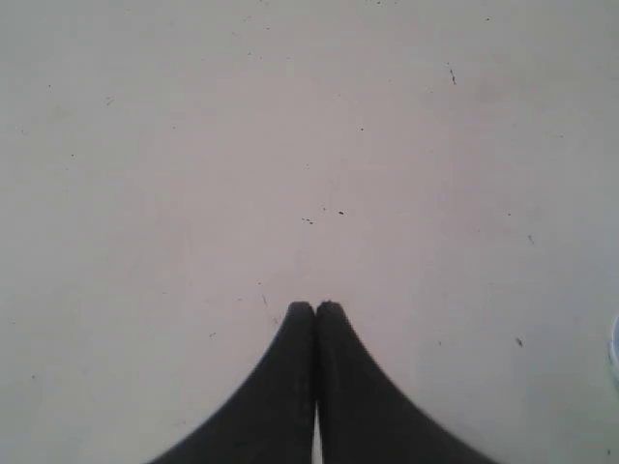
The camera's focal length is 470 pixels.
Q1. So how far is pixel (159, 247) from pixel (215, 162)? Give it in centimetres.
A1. 9.0

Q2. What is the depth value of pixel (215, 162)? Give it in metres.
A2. 0.372

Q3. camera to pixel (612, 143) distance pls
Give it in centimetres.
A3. 35.5

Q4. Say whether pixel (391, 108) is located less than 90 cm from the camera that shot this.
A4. Yes

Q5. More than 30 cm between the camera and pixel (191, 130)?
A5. Yes

